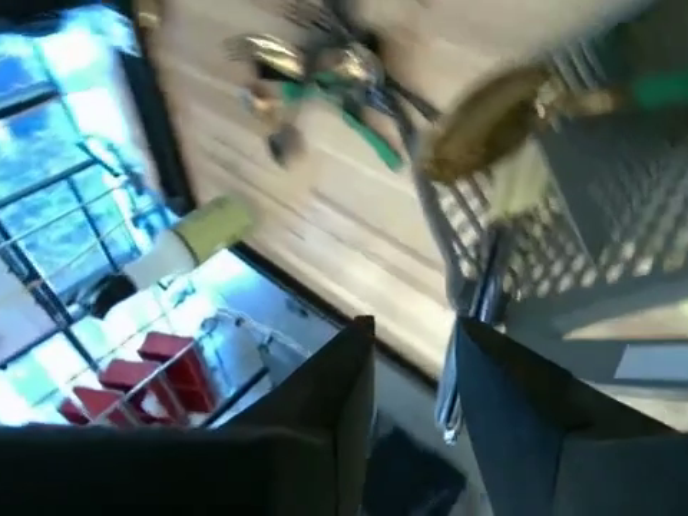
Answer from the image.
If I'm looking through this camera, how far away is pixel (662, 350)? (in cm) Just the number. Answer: 13.0
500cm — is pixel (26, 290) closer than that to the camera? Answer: Yep.
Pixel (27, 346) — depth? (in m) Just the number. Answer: 3.545
